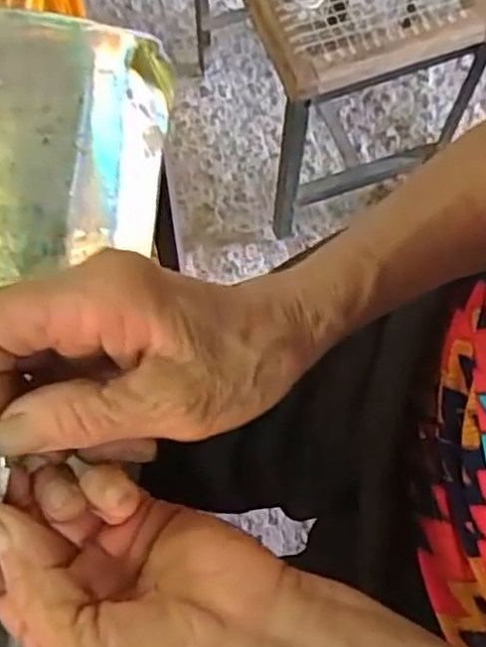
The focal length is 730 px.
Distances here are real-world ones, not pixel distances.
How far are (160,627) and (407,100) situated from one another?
1.113m

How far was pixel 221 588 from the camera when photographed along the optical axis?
0.213 metres

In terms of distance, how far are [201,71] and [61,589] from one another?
1.114 m

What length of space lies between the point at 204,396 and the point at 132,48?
1.149 feet

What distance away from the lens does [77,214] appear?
439 mm

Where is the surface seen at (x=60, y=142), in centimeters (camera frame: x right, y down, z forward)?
(-10.9, -10.4, 45.6)

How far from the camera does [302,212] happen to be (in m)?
1.097

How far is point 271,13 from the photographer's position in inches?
31.82

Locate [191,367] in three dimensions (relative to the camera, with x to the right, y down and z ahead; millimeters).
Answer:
(-15, 14, 220)

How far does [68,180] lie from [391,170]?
66.9 cm

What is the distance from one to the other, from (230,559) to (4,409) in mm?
82

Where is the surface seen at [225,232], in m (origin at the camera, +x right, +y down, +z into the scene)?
(-0.026, -0.125, 1.102)

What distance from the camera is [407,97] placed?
1191 mm

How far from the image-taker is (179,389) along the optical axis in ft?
0.710

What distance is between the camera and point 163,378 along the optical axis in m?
0.217

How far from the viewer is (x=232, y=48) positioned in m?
1.238

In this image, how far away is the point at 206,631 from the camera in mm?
202

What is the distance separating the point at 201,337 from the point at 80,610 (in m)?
0.088
